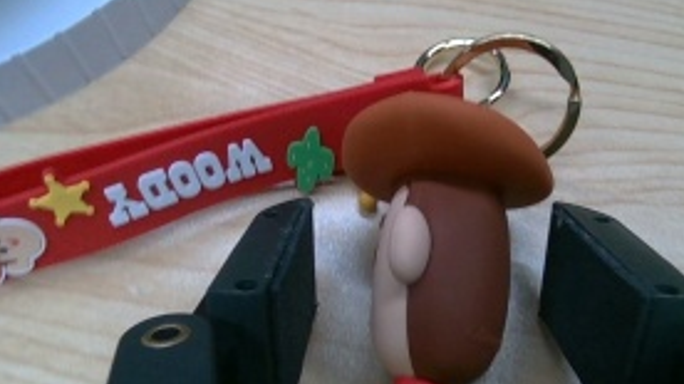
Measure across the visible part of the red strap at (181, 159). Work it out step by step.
Physical span ≈ 1.7 cm
Edges: (171, 126), (196, 210)
Apparent span = √((196 - 171)² + (210 - 126)²) = 88 px
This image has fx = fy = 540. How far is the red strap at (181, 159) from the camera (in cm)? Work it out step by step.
Distance from the camera = focal length × physical span / apparent span = 540 × 1.7 / 88 = 10.4 cm
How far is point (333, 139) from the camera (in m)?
0.113
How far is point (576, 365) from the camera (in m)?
0.085
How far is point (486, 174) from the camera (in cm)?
8.8
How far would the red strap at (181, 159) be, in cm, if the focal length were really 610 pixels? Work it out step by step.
Distance from the camera = focal length × physical span / apparent span = 610 × 1.7 / 88 = 11.8 cm
